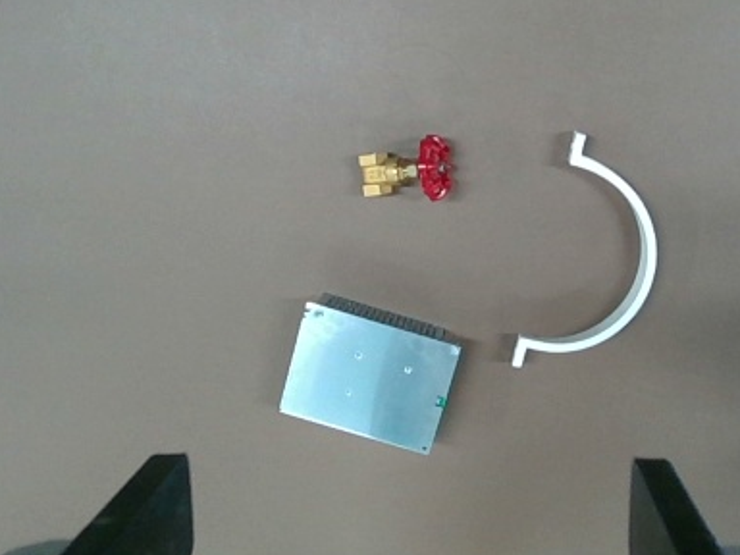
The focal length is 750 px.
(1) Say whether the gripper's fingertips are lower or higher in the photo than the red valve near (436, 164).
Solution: lower
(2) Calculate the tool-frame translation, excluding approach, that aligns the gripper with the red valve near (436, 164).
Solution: left by 0.6 centimetres, up by 6.5 centimetres
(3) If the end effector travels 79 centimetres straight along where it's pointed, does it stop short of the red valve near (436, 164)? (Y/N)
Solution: N
